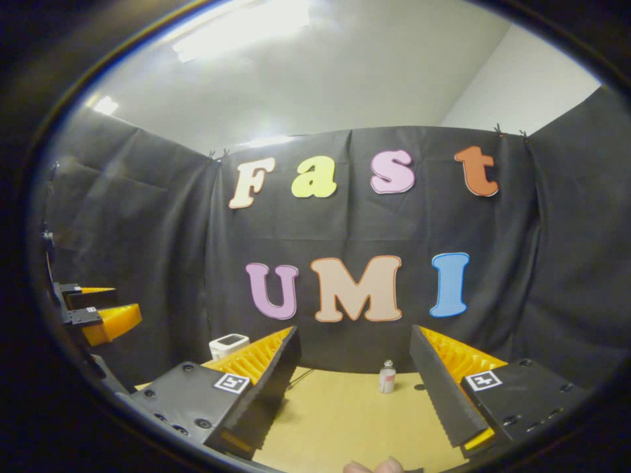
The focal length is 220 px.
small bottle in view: YES
